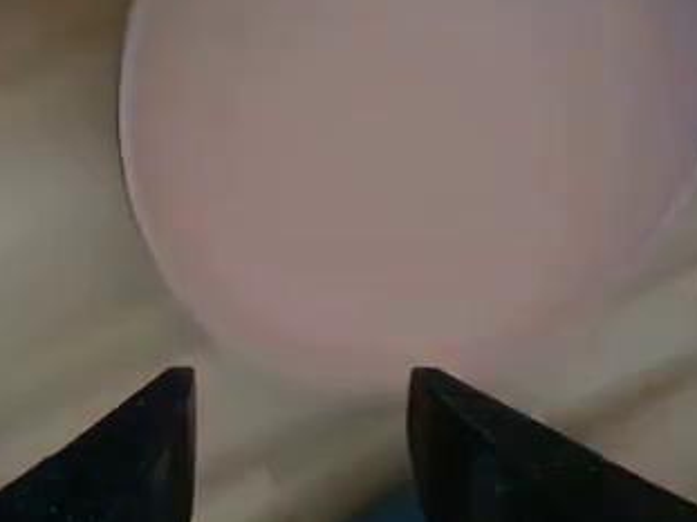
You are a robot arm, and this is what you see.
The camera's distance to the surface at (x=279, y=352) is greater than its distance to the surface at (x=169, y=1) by 0.072 metres.
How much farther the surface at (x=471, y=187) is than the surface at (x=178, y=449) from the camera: 0.192 metres.
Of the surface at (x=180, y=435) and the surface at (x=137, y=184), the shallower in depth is the surface at (x=180, y=435).
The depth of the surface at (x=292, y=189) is 0.249 metres.
